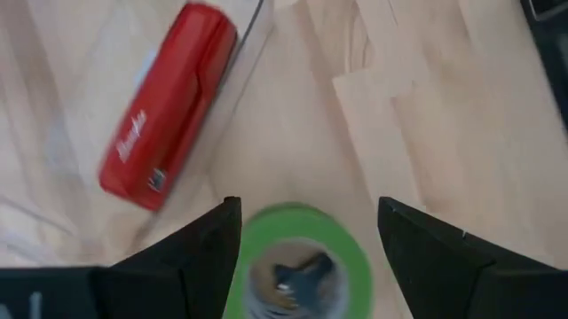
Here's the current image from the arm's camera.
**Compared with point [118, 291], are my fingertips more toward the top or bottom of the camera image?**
Top

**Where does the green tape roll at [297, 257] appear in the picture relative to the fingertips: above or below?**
Below

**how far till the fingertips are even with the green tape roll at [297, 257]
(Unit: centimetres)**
Approximately 12.6 cm

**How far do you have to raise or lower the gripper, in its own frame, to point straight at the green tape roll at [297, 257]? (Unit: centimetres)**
Down 12.0 cm

